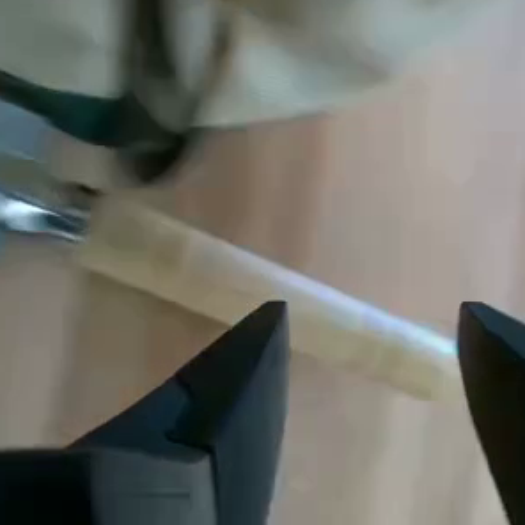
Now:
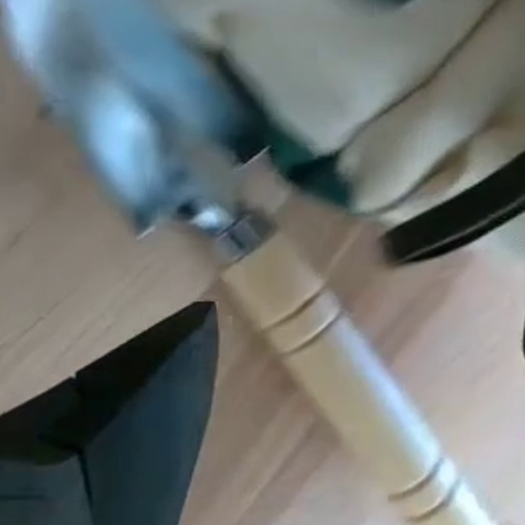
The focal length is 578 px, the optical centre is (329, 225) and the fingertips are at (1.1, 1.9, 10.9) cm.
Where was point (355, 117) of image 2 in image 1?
[100, 45]
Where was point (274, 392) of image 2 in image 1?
[197, 335]
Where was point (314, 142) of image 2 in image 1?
[90, 95]
